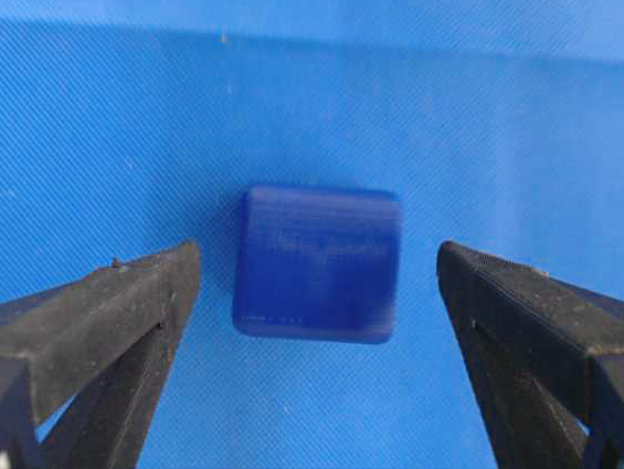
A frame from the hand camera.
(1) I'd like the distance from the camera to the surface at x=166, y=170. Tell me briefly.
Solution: Somewhere near 21.0cm.
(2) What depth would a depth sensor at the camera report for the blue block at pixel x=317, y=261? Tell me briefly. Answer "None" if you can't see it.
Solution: Roughly 17.5cm.
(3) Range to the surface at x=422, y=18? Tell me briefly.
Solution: I'd say 21.4cm.
